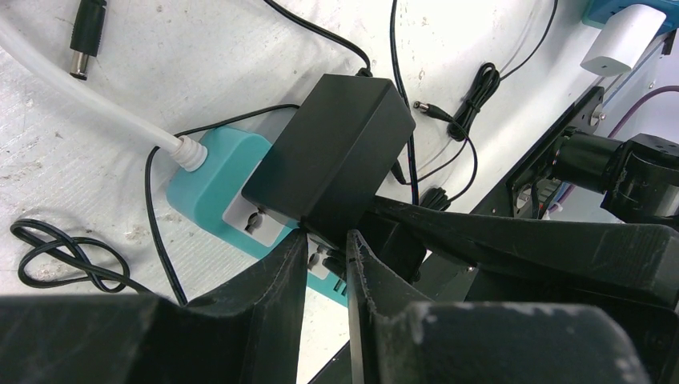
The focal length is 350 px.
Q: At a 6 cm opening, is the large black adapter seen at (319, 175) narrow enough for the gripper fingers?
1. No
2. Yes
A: 2.
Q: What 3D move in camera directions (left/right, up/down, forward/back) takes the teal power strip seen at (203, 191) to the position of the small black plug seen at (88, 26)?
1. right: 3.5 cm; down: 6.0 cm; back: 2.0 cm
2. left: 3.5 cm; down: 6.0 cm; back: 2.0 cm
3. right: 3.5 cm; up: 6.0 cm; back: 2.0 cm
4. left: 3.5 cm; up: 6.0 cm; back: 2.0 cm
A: 4.
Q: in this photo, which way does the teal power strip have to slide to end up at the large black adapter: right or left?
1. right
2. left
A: 1.
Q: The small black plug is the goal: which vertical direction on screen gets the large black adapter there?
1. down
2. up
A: 2.
